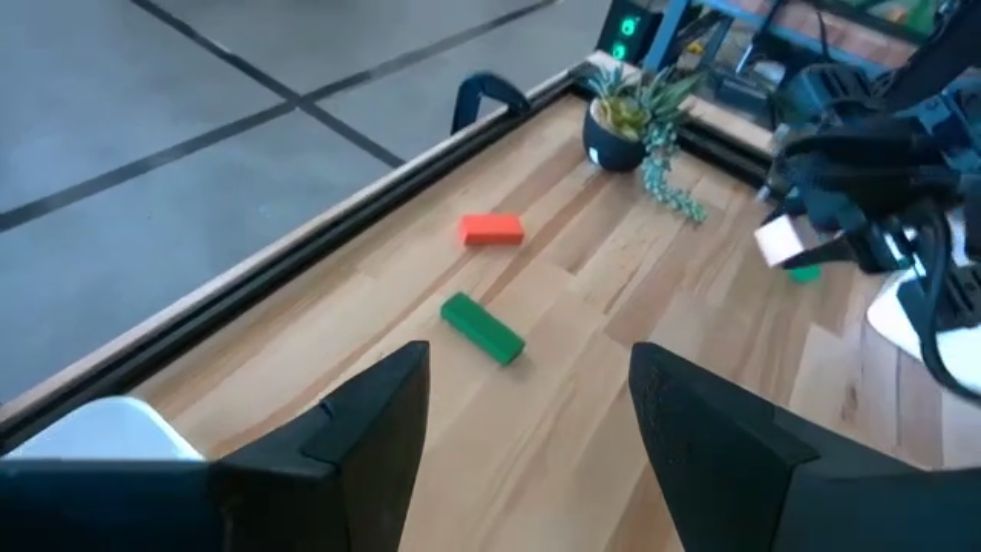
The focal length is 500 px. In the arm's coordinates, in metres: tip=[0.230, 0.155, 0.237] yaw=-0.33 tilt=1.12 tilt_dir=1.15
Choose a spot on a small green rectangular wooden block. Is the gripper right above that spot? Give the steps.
Small green rectangular wooden block: pixel (492, 336)
Where the gripper would land: below the image
Gap right in the image: about 0.031 m
Gap up in the image: about 0.189 m
Image right, in the arm's axes = (cos(yaw), sin(yaw)) = (cos(-0.33), sin(-0.33)) = (0.946, -0.324)
Image up, in the arm's axes = (-sin(yaw), cos(yaw)) = (0.324, 0.946)
Move = gap right * image right + gap up * image up = 0.031 * (0.946, -0.324) + 0.189 * (0.324, 0.946) = (0.091, 0.169) m
Goal = tip + move = (0.230, 0.155) + (0.091, 0.169) = (0.321, 0.324) m
Length of the move = sqrt(0.091^2 + 0.169^2) = 0.192 m
Lined up (within 0.02 m)? 0.192 >= 0.02, so no
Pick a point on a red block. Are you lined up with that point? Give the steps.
Red block: pixel (492, 229)
Where the gripper would land: below the image
Gap right in the image: about 0.030 m
Gap up in the image: about 0.317 m
Image right, in the arm's axes = (cos(yaw), sin(yaw)) = (cos(-0.33), sin(-0.33)) = (0.946, -0.324)
Image up, in the arm's axes = (-sin(yaw), cos(yaw)) = (0.324, 0.946)
Move = gap right * image right + gap up * image up = 0.030 * (0.946, -0.324) + 0.317 * (0.324, 0.946) = (0.131, 0.290) m
Goal = tip + move = (0.230, 0.155) + (0.131, 0.290) = (0.361, 0.445) m
Length of the move = sqrt(0.131^2 + 0.290^2) = 0.318 m
Lined up (within 0.02 m)? 0.318 >= 0.02, so no
